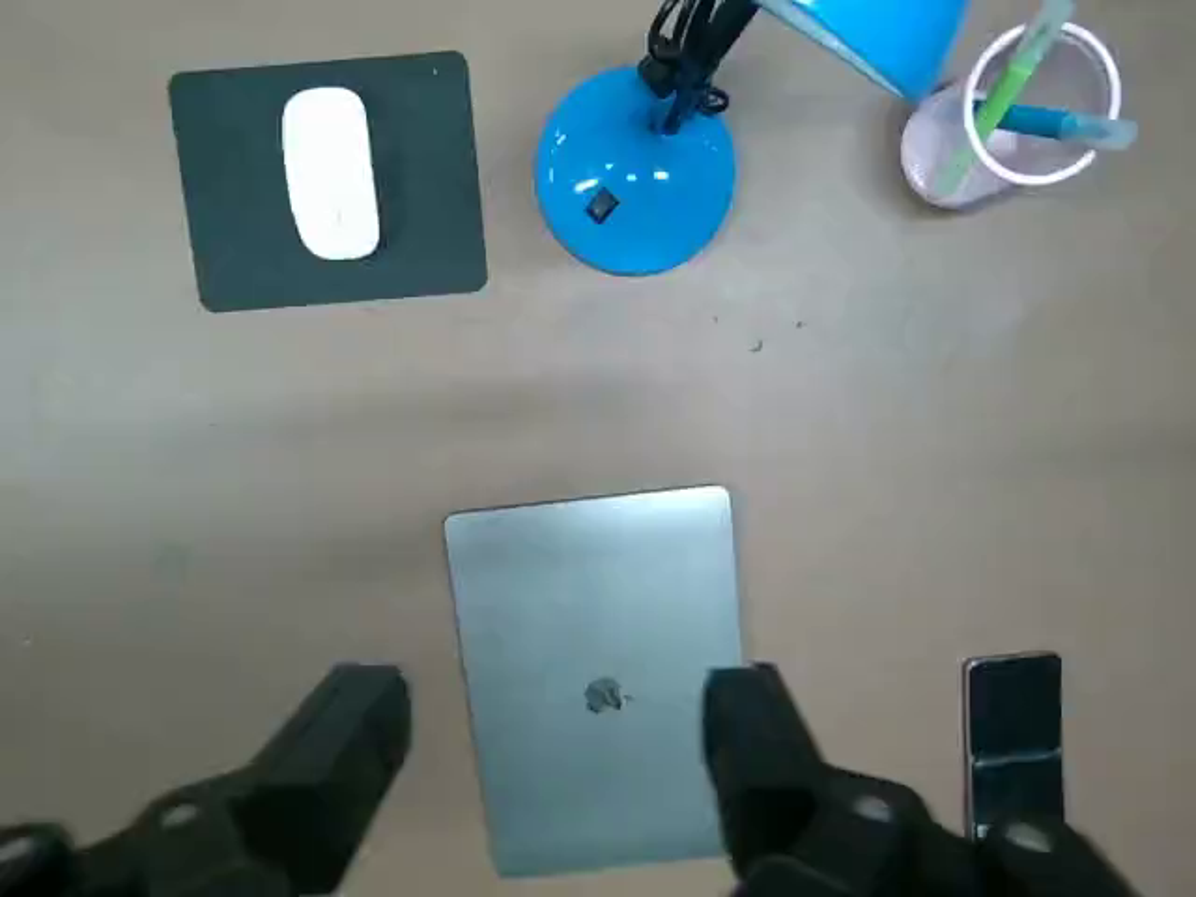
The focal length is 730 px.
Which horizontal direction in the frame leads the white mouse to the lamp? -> right
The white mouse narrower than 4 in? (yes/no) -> yes
